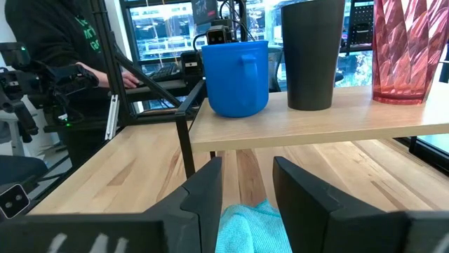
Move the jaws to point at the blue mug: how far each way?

Left by 0.004 meters; up by 0.035 meters

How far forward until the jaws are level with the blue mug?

Approx. 0.172 meters

